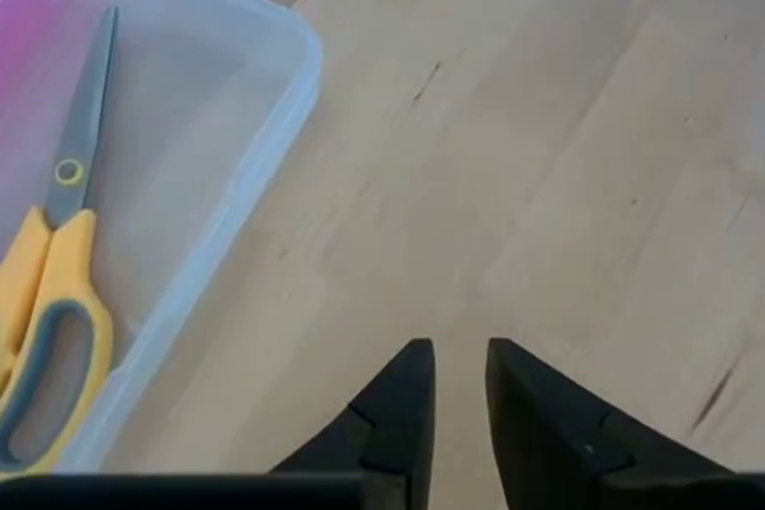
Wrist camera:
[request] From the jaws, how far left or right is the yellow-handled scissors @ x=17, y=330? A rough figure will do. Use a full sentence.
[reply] The left/right gap between the gripper fingers and the yellow-handled scissors @ x=17, y=330 measures 16 centimetres to the left.
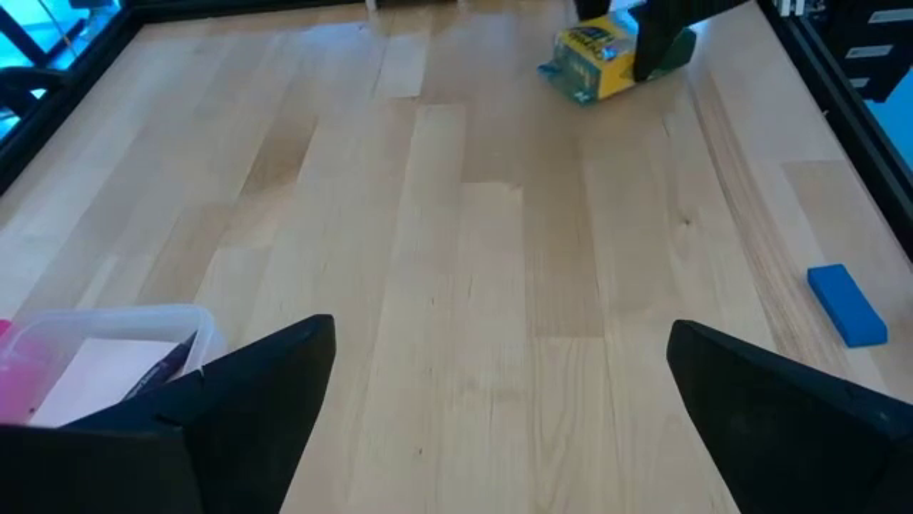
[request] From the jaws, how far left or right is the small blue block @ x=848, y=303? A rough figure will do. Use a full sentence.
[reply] The left/right gap between the gripper fingers and the small blue block @ x=848, y=303 measures 22 centimetres to the right.
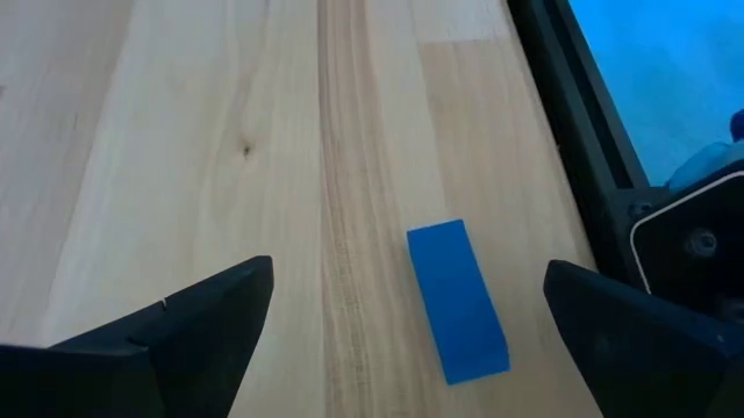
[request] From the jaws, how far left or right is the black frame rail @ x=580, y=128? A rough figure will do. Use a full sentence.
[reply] The left/right gap between the gripper fingers and the black frame rail @ x=580, y=128 measures 7 centimetres to the right.
